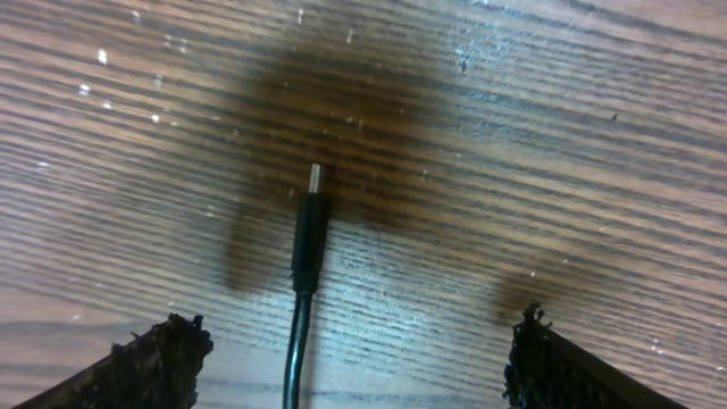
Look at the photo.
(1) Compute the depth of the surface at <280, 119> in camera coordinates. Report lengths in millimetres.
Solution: 97
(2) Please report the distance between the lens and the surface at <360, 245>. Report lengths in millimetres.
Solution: 105
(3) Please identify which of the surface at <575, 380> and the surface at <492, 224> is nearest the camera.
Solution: surface at <575, 380>
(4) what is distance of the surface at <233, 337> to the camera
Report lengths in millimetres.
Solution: 117
